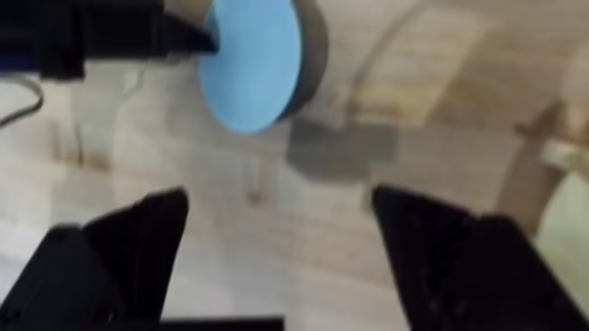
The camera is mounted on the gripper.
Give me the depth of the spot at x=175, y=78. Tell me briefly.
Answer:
Approximately 356 millimetres.
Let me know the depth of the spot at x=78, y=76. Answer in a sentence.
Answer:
That's 259 millimetres.
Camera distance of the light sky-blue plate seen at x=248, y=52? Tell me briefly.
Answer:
Approximately 312 millimetres.
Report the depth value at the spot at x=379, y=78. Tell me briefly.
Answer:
Estimated at 300 millimetres.
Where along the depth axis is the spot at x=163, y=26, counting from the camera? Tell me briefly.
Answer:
Somewhere near 272 millimetres.
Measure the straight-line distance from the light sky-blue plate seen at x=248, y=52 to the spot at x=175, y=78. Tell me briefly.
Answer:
approx 83 millimetres
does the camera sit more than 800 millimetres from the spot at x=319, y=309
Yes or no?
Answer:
No.
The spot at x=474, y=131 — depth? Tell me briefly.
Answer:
Roughly 288 millimetres.
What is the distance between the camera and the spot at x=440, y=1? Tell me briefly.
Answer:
277 millimetres or so.
